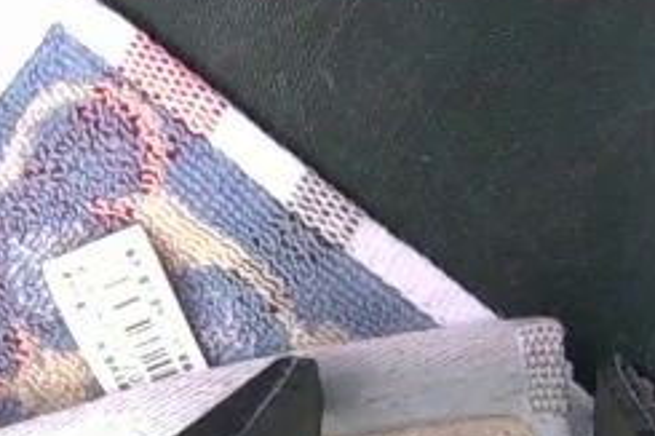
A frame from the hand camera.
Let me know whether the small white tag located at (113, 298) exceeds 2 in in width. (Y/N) N.
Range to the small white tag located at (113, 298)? 15.4 cm.
